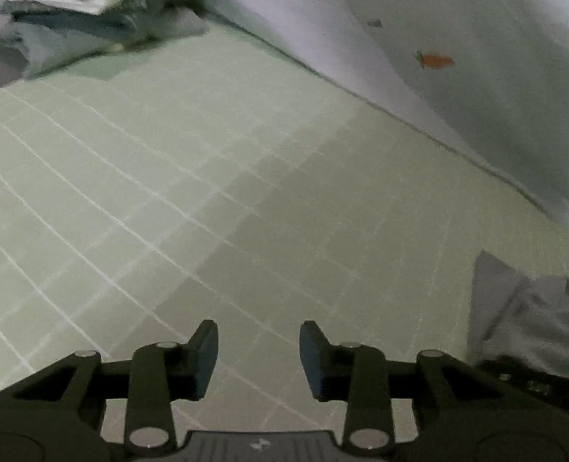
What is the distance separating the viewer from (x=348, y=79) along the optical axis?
577 millimetres

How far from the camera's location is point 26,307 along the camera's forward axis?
222 millimetres

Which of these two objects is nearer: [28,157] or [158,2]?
[28,157]

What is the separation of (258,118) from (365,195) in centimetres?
16.6

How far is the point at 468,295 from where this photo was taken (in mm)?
348

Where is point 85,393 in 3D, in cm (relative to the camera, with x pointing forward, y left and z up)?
(6.9, 4.4, -3.7)

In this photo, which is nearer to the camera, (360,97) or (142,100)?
(142,100)

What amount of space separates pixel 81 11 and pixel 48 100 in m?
0.130

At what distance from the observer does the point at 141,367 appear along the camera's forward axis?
83mm

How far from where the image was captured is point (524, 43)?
411 mm

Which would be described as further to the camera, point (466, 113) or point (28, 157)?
point (466, 113)

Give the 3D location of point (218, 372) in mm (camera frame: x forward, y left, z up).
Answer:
(239, 44, -97)

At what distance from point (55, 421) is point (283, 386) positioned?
0.683 ft

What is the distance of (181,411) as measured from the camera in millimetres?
215

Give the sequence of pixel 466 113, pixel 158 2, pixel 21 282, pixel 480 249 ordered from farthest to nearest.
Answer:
pixel 466 113, pixel 158 2, pixel 480 249, pixel 21 282

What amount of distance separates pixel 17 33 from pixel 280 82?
1.413ft

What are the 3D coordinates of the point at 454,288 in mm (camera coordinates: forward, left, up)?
(349, -175, -57)

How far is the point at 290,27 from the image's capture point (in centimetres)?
56.9

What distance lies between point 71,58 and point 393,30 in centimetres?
50.0

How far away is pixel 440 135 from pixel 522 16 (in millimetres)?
247

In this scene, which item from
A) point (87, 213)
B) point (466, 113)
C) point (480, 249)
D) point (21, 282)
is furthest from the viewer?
point (466, 113)

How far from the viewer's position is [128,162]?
1.131ft

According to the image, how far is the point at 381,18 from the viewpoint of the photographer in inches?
20.64
